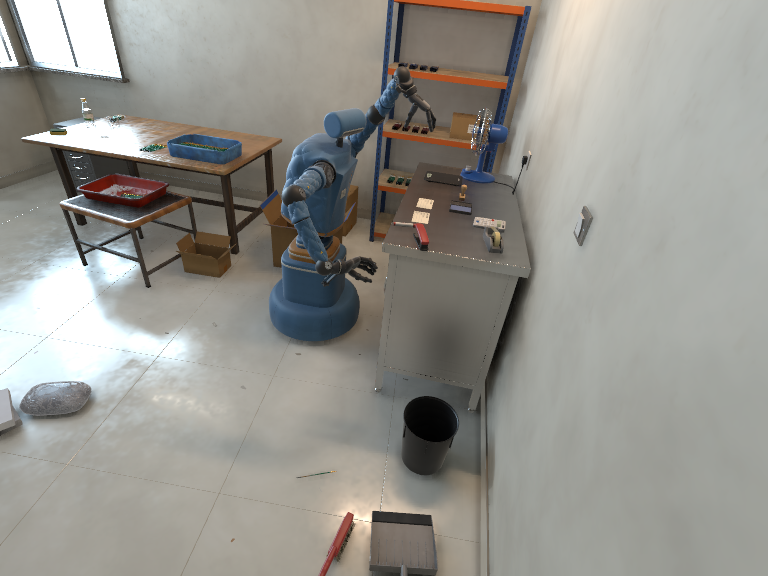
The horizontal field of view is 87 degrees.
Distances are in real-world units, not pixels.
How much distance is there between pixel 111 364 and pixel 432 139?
2.523m

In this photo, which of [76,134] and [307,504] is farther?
[76,134]

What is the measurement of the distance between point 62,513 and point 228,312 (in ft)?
4.263

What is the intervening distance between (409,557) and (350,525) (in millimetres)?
248

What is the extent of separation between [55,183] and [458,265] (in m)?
4.372

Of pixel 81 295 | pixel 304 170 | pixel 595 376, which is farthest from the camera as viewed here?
pixel 81 295

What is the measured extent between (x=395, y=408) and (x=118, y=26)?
3962 mm

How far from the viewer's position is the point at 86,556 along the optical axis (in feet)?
4.705

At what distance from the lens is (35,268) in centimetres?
282.1

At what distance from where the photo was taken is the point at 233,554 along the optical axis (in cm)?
148.1

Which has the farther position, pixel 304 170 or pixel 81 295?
pixel 81 295

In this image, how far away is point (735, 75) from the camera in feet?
1.967

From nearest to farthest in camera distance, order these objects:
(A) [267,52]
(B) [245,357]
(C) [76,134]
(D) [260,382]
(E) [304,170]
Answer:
(E) [304,170] < (D) [260,382] < (B) [245,357] < (C) [76,134] < (A) [267,52]

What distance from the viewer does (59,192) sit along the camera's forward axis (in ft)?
12.667

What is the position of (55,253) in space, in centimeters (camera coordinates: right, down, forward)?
(-242.3, -25.4, 299.8)

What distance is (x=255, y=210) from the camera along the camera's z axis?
3456mm

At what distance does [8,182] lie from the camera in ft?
12.664

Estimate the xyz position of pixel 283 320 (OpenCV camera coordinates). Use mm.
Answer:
(-593, 192, 2400)

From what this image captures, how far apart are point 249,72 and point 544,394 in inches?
139.53

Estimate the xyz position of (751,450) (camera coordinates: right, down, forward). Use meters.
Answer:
(0.408, 0.180, 0.451)

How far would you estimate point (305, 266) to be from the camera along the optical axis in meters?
2.279

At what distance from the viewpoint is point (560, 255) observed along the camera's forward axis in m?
1.291

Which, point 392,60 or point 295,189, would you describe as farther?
point 392,60
